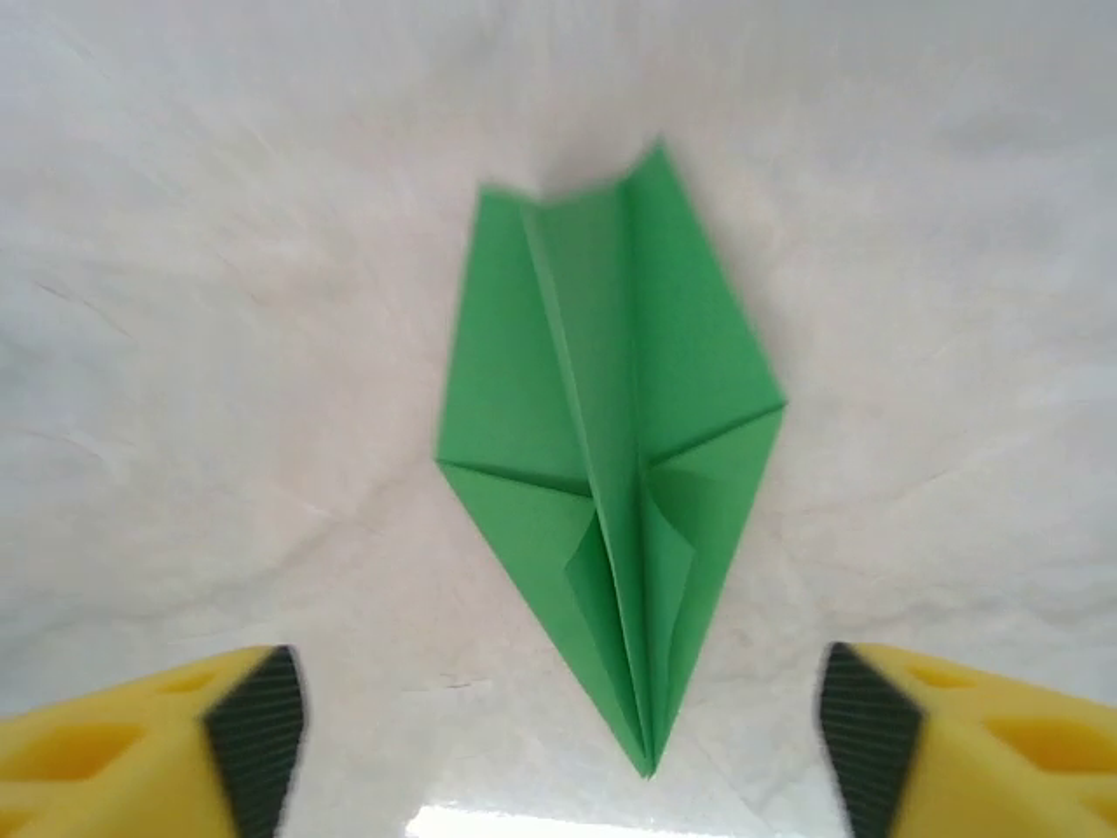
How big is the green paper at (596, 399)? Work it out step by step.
True span ≈ 16.8 cm
Edges: (495, 189), (706, 626)
Span in the image = √((706 - 495)² + (626 - 189)²) = 485 px
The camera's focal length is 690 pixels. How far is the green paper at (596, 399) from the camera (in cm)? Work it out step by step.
Depth = focal length × true span / span in the image = 690 × 16.8 / 485 = 23.9 cm
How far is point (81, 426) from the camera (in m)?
0.288
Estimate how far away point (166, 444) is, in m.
0.280
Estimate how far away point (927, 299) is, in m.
0.222
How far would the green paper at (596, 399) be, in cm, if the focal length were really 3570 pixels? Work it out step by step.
Depth = focal length × true span / span in the image = 3570 × 16.8 / 485 = 123.7 cm
